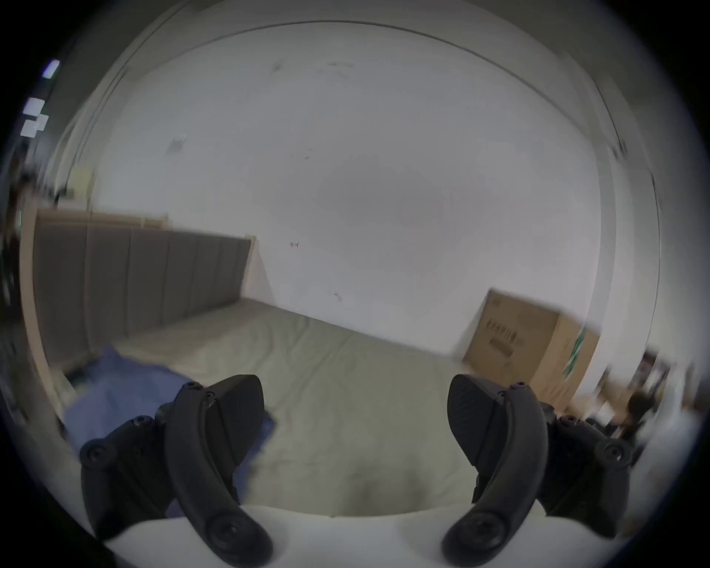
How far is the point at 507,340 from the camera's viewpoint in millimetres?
895

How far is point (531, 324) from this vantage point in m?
0.761

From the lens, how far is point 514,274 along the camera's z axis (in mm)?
1171

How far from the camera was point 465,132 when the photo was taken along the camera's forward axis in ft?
3.497

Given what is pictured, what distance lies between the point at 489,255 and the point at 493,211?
0.980 ft

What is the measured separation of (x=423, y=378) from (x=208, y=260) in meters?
1.135

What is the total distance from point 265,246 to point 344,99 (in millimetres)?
1144

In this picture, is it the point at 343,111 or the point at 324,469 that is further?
the point at 343,111

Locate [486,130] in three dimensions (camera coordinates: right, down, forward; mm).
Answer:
(945, -1113, 1045)

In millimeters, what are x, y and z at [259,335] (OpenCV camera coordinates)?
(-397, 210, 798)

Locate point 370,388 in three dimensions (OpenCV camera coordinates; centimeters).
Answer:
(5.4, 37.5, 70.2)

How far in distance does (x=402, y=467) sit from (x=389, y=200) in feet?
3.993

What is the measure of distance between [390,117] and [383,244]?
869mm

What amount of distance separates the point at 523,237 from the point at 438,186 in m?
0.714

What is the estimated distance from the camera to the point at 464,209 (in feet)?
3.754

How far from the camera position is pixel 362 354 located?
983mm

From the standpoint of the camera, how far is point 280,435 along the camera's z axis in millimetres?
369

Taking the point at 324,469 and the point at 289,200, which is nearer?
the point at 324,469

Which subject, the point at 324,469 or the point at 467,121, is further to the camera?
the point at 467,121

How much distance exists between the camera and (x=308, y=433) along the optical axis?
15.92 inches

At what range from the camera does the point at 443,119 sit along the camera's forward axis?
1062mm
